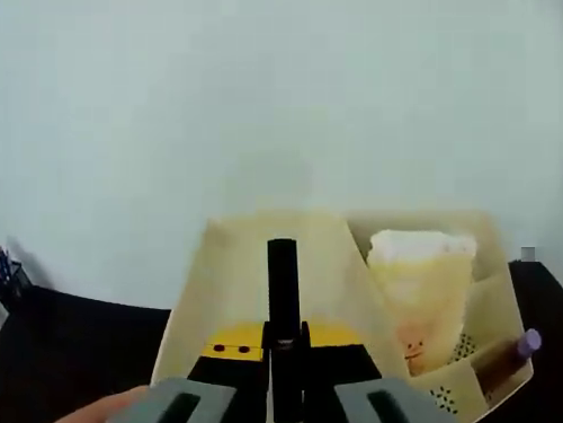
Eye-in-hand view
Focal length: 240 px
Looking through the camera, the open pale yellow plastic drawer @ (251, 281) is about seventeen centimetres away.
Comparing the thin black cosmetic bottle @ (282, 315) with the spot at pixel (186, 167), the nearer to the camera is the thin black cosmetic bottle @ (282, 315).
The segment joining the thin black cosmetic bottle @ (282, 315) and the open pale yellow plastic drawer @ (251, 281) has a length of eight centimetres.
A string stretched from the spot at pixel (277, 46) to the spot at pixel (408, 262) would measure nineteen centimetres.
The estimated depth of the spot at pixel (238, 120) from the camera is seventeen centimetres.
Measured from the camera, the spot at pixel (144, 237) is twenty-two centimetres away.
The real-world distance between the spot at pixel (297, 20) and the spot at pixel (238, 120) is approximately nine centimetres.
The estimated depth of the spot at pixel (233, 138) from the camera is eighteen centimetres.
